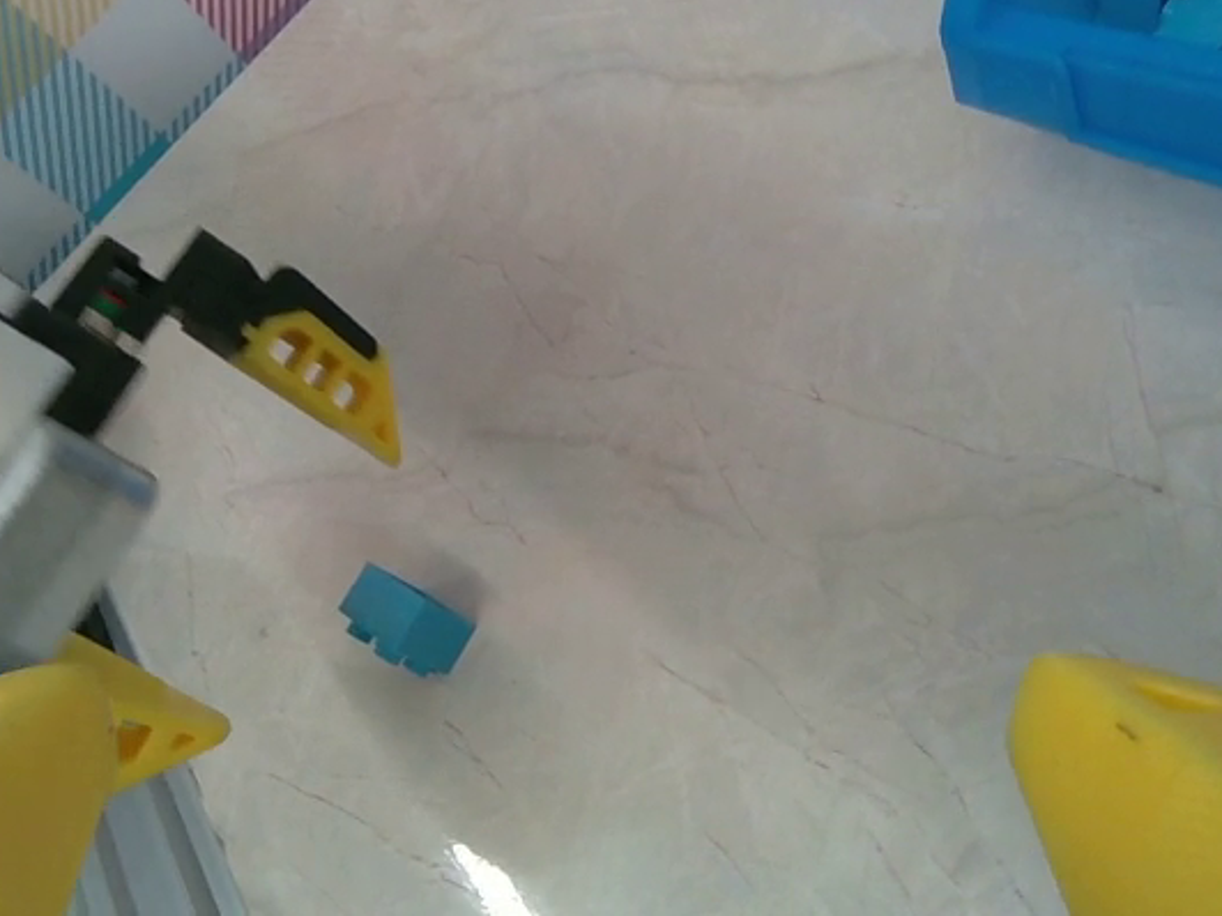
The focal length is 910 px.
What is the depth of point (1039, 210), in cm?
29.1
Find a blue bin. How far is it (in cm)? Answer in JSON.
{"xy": [1052, 47], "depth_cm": 25.4}
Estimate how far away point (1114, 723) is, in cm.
7.7
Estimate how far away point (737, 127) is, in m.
0.378
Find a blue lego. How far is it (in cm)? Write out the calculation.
Position in the image: (399, 617)
Endpoints: (348, 591), (456, 658)
Apparent size = sqrt((456 - 348)**2 + (658 - 591)**2) = 127 px
Real size ~ 4.3 cm
Depth = focal length * real size / apparent size = 910 * 4.3 / 127 = 30.8 cm
